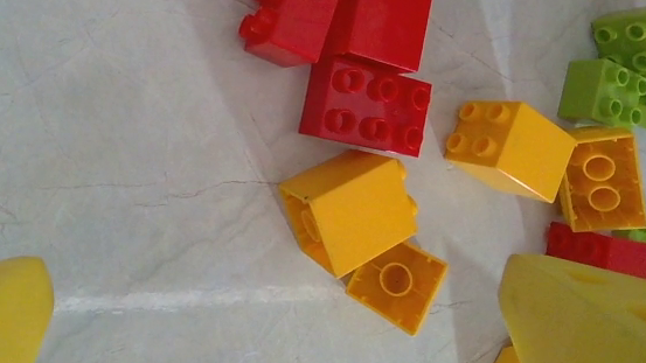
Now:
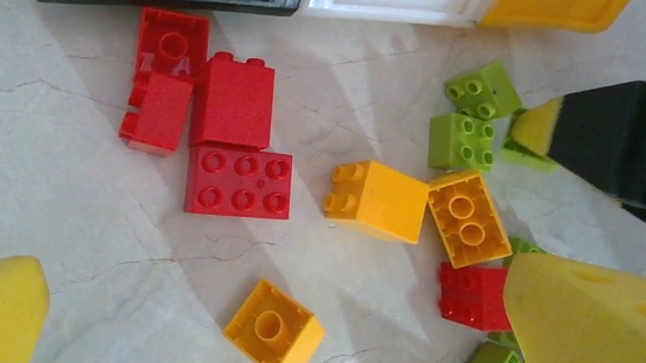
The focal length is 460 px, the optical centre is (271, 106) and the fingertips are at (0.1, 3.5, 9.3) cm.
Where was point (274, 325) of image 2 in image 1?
[401, 279]
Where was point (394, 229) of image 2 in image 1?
[532, 184]
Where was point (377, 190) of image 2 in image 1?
[523, 138]
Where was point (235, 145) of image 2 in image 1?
[379, 64]
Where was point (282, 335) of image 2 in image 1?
[411, 291]
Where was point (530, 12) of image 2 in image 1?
out of view
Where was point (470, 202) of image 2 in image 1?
[611, 164]
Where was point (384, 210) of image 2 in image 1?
[526, 161]
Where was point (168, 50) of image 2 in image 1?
out of view
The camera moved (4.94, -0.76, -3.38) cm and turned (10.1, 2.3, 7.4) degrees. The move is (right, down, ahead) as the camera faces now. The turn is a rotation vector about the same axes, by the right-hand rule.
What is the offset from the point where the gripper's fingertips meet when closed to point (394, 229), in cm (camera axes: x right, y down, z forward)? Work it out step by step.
In image 1: (532, 184)
Lens distortion: small
Without the rotation = (532, 184) rotated by (-10.1, -2.3, -7.4) degrees = (531, 233)
Disparity in x = 531 - 394 = 137 px
Pixels from centre = 531 - 271 = 260 px
Depth = (focal length * move right - pixels from centre * move ahead) / disparity = (460 * 4.94 - 260 * (-3.38)) / 137 = (2272.4 - (-878.8)) / 137 = 3151.2 / 137 = 23.0 cm
Right of the camera = (x - centre x) * depth / focal length = (394 - 271) * 23.0 / 460 = 6.2 cm
Down from the camera = (y - centre y) * depth / focal length = (229 - 106) * 23.0 / 460 = 6.2 cm
From the fingertips = (right, down, depth) - fingertips = (6.2, 6.2, 23.0) - (0.1, 3.5, 9.3) = (6.1, 2.7, 13.7) cm
Between the fingers? no
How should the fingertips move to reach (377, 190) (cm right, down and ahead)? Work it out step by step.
In image 1: (523, 138)
Lens distortion: small
Without the rotation = (523, 138) rotated by (-10.1, -2.3, -7.4) degrees = (512, 187)
Disparity in x = 512 - 377 = 135 px
Pixels from centre = 512 - 271 = 241 px
Depth = (focal length * move right - pixels from centre * move ahead) / disparity = (460 * 4.94 - 241 * (-3.38)) / 135 = (2272.4 - (-814.58)) / 135 = 3086.98 / 135 = 22.9 cm
Right of the camera = (x - centre x) * depth / focal length = (377 - 271) * 22.9 / 460 = 5.3 cm
Down from the camera = (y - centre y) * depth / focal length = (190 - 106) * 22.9 / 460 = 4.2 cm
From the fingertips = (right, down, depth) - fingertips = (5.3, 4.2, 22.9) - (0.1, 3.5, 9.3) = (5.2, 0.7, 13.6) cm
Between the fingers? no
